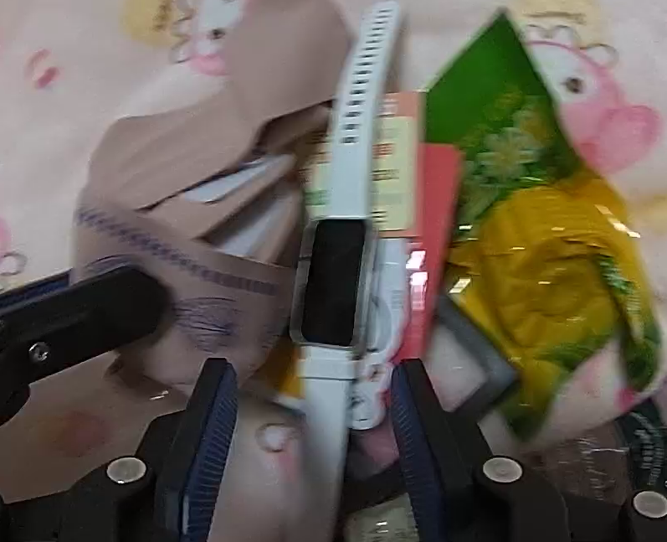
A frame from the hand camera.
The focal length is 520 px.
estimated depth of the point at (600, 99) - 173mm
nearer the camera, the point at (350, 54) or the point at (159, 188) - the point at (159, 188)
the point at (100, 374) / the point at (143, 200) distance - 78mm
3D distance between the point at (555, 11) and the point at (435, 181) - 103mm
